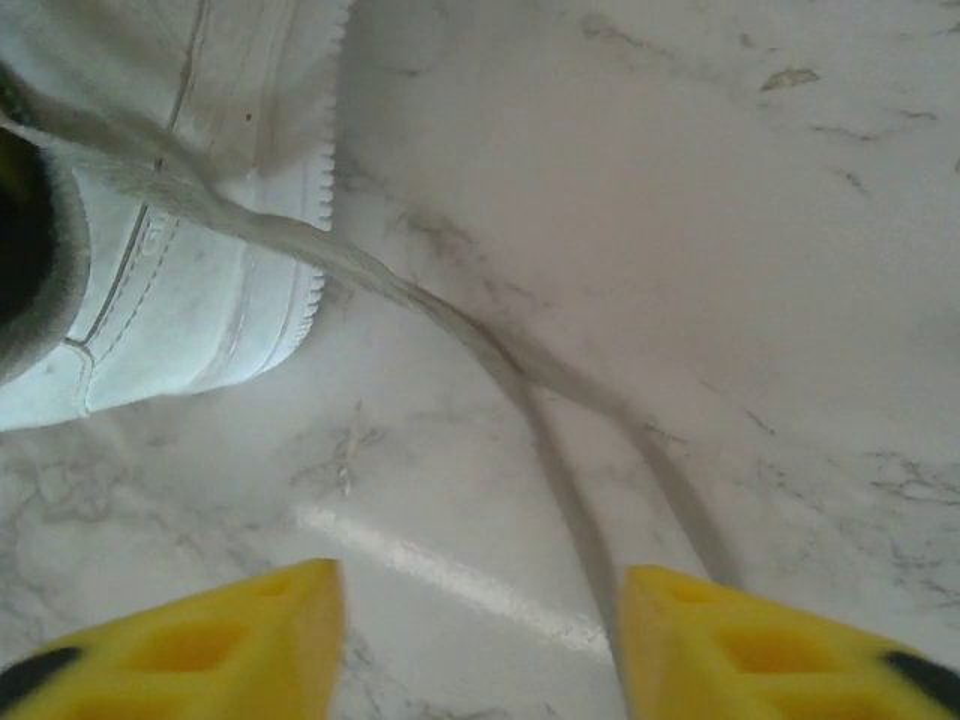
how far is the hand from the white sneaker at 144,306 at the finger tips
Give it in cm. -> The straight-line distance between the gripper tips and the white sneaker at 144,306 is 10.8 centimeters.
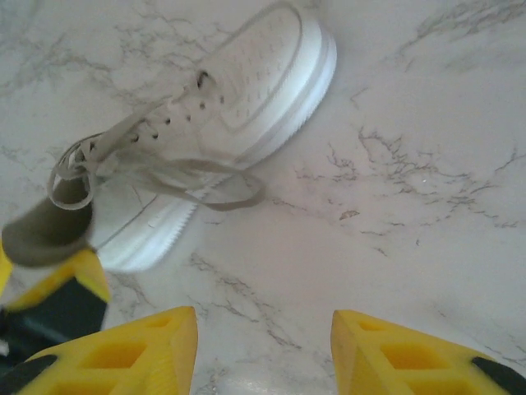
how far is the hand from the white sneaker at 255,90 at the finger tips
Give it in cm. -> The straight-line distance between the gripper tips and the white sneaker at 255,90 is 16.4 centimeters.
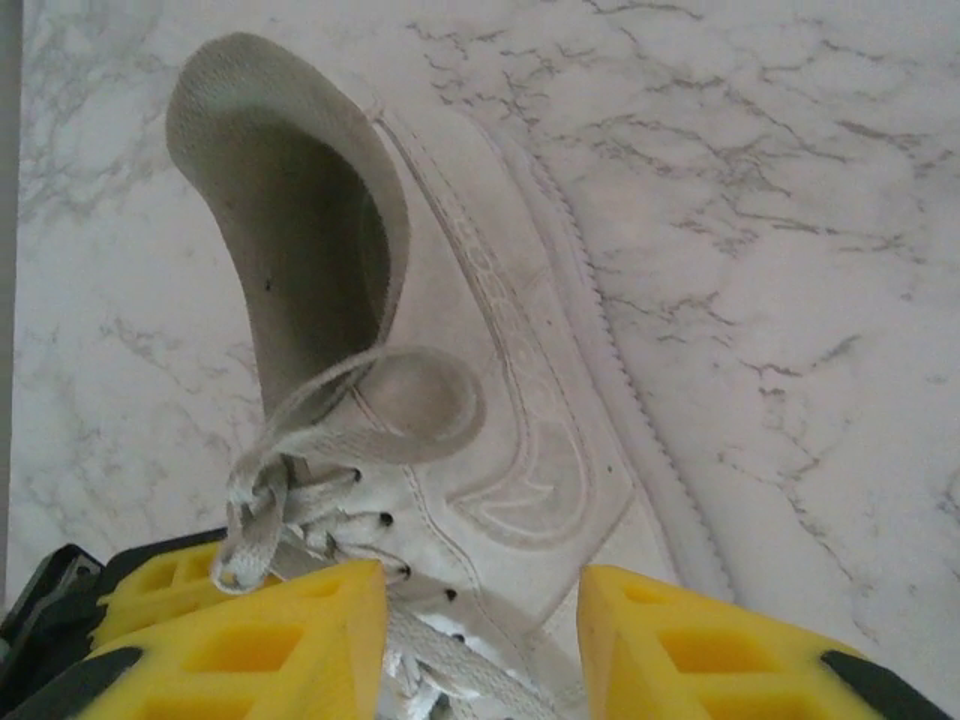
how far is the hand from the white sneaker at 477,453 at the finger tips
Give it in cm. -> The straight-line distance between the gripper tips and the white sneaker at 477,453 is 5.0 centimeters.
